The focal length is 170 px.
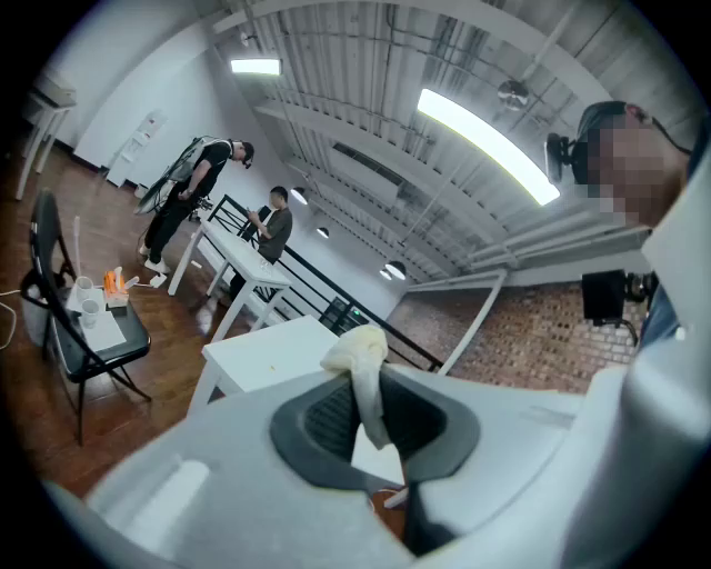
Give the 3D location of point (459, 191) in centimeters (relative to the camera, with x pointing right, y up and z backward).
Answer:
(122.3, 115.7, -178.0)

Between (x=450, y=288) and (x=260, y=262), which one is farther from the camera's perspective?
(x=450, y=288)

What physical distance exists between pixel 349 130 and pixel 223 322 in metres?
2.722

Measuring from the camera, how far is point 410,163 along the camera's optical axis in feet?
5.965

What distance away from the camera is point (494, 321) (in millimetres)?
1686

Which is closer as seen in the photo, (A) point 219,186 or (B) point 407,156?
(B) point 407,156

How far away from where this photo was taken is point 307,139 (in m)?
2.685

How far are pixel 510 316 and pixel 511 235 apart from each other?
1088 mm

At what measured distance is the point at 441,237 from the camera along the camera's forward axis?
280.8 cm

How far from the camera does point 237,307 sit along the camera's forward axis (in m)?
0.928

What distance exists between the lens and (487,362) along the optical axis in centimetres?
143.8

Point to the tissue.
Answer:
[360,358]

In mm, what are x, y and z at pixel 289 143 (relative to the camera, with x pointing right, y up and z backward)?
(-1746, 3355, -3138)

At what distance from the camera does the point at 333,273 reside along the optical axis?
4.600 meters

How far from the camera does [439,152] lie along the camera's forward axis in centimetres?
156.9

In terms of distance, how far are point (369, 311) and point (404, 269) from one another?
1.524 metres

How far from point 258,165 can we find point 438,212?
4.007 m

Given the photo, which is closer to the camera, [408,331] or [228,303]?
[228,303]
